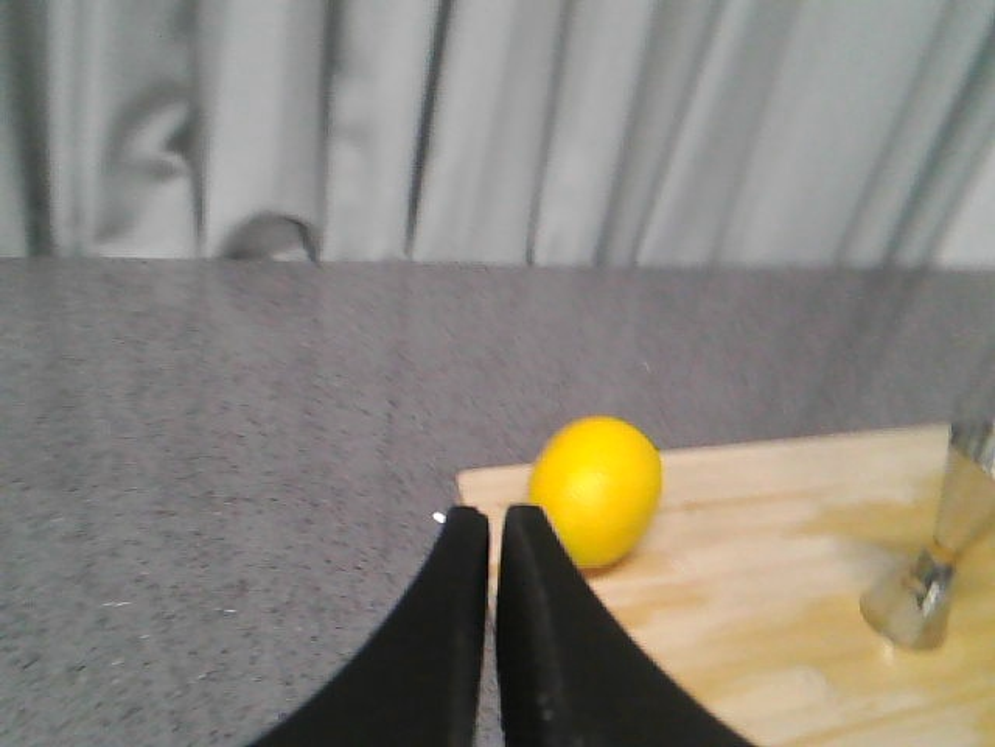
[request] Work out how far the gripper fingertips are from the jigger. Reply in plain English.
[reply] It's 35.0 centimetres.
[request] Along the tool's pointing axis, how far past the tip is the lemon? Reply in plain English.
[reply] I'd say 22.7 centimetres.
